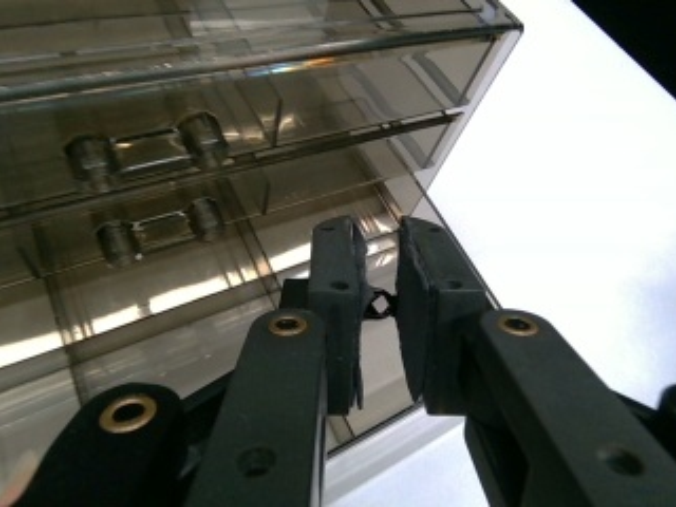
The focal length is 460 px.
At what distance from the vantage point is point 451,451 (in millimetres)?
174

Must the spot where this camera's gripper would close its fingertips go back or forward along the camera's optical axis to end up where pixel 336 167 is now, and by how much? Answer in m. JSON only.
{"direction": "forward", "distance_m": 0.046}

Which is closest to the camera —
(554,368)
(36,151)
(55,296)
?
(554,368)

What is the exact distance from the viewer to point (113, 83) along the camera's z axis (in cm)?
9.4

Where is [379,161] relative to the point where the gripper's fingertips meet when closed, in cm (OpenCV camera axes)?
(0.4, -4.1, 5.6)

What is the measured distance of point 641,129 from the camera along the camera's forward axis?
1.041 ft

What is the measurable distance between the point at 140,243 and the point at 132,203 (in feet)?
0.04

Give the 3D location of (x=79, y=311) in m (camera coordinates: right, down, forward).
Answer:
(-0.094, 0.021, 0.167)

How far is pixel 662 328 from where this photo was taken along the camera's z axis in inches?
9.03

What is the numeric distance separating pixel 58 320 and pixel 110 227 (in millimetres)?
60

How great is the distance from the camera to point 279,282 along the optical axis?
0.19 m

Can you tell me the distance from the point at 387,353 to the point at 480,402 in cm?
12.5

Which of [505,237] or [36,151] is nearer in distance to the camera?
[36,151]

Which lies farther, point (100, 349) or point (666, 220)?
point (666, 220)

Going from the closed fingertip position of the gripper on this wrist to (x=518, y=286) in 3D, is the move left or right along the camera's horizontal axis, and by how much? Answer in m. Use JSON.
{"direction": "right", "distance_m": 0.077}

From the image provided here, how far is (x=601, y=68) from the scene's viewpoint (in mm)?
348

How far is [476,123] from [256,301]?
179 mm

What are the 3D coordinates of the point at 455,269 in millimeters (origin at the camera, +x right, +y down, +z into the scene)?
(19, 3, 73)

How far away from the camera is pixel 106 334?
0.17m

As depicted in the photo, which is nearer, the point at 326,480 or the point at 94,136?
the point at 94,136

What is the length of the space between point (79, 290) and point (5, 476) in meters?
0.06

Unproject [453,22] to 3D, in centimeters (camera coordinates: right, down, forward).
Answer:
(3.4, -6.8, 13.3)

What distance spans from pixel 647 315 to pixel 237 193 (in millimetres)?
215

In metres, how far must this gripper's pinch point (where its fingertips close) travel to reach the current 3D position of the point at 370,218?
0.11

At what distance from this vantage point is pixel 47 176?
0.10m

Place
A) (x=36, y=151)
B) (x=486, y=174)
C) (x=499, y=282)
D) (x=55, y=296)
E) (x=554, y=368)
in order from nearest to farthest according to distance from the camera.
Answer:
(x=554, y=368)
(x=36, y=151)
(x=55, y=296)
(x=499, y=282)
(x=486, y=174)

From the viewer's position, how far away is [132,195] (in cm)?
12.3
